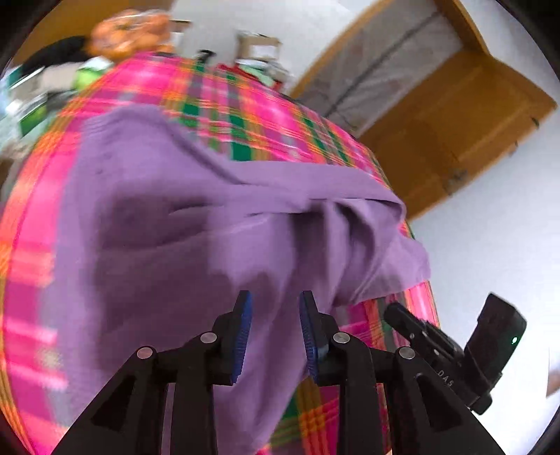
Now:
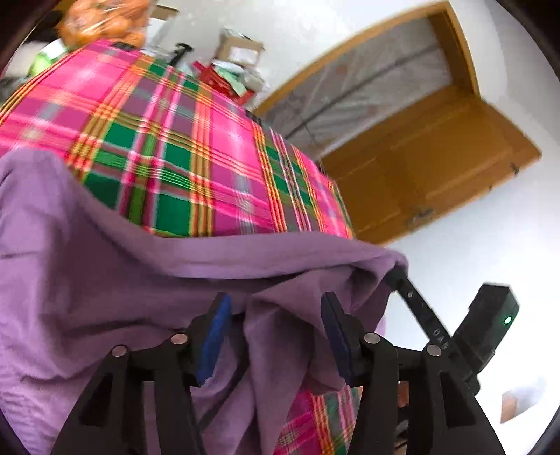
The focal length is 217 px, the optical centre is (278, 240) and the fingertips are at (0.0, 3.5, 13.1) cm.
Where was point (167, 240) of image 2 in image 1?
[242, 160]
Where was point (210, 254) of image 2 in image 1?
[273, 171]
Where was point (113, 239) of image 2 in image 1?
[206, 158]
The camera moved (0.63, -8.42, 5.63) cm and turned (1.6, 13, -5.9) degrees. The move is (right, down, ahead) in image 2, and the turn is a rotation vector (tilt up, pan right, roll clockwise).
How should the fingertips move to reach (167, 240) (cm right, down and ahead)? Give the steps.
Same point in image 1: (242, 160)
Lens distortion: too large to triangulate
Depth ≈ 14.7 cm
Right of the camera ≈ -8.3 cm
Down from the camera ≈ 0.0 cm
From the fingertips = (right, down, depth) − fingertips = (-8.3, 0.0, 14.7) − (0.0, 3.5, 13.1) = (-8.3, -3.5, 1.6) cm
Would closing now pinch that exact spot? no
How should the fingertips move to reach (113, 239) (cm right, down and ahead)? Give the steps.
Same point in image 1: (206, 158)
Lens distortion: too large to triangulate
Depth ≈ 11.5 cm
Right of the camera ≈ -11.1 cm
Down from the camera ≈ -0.1 cm
From the fingertips = (right, down, depth) − fingertips = (-11.1, -0.1, 11.5) − (0.0, 3.5, 13.1) = (-11.1, -3.6, -1.6) cm
Would closing now pinch that exact spot? no
